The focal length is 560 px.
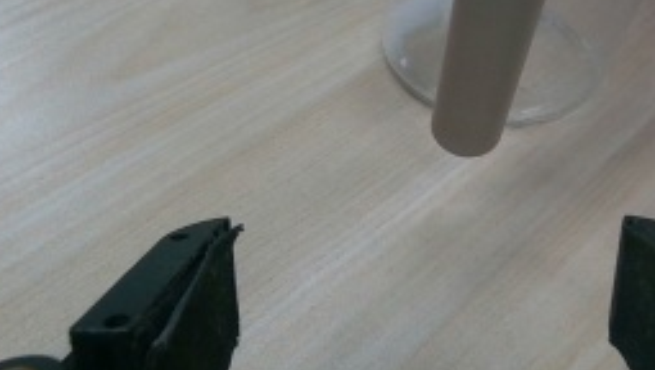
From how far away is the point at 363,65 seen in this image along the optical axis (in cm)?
19.4

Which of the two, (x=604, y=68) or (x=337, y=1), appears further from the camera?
(x=337, y=1)

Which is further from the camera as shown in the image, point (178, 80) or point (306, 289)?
point (178, 80)

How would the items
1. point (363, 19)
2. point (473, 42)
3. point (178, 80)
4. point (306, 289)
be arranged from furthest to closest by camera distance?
point (363, 19) > point (178, 80) > point (306, 289) > point (473, 42)

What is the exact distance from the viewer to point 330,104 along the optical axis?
0.182 meters

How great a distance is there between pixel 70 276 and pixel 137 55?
0.085 m

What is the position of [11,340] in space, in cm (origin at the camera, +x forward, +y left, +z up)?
(13.4, 7.2, -3.6)

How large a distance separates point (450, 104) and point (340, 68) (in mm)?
69

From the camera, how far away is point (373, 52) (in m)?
0.197

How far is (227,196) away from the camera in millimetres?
159

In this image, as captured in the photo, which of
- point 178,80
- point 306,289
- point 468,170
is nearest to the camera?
point 306,289

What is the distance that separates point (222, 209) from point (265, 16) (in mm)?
87

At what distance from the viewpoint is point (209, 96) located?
0.184m

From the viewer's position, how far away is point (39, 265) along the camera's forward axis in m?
0.146

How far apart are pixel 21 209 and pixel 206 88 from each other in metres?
0.064

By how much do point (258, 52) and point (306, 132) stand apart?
4.2 cm

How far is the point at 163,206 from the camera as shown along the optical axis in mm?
157

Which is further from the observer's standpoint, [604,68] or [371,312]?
[604,68]

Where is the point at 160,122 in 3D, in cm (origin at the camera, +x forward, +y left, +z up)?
(17.7, 5.0, 1.9)

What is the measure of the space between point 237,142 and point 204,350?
97mm

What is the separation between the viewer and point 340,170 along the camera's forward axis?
0.539 ft

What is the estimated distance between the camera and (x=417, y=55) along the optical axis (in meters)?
0.170

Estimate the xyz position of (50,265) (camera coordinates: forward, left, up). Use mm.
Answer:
(146, 69, -21)
